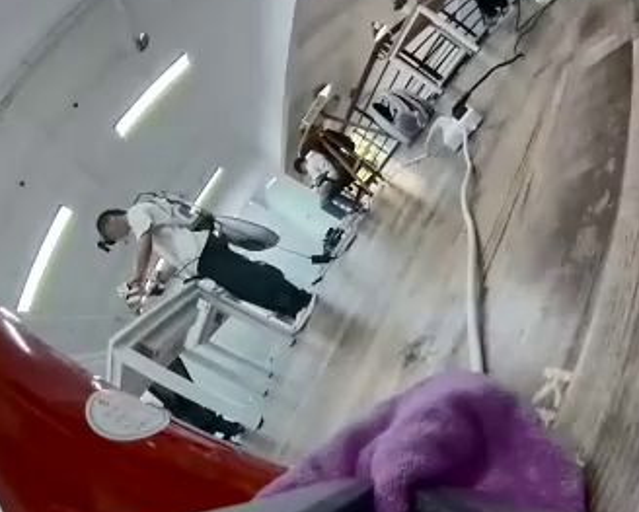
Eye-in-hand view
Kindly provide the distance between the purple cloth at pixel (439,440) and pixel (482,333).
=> 98 mm.
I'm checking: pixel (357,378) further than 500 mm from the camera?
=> No.
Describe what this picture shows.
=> A tilted view of a workshop-like room shows a gripper holding a purple cloth beside a shiny red surface, with a person standing at a pale-framed table and another person farther back.
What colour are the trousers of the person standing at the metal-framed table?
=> Black
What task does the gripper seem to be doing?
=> Wiping a shiny surface
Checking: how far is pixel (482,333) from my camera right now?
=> 159 mm.
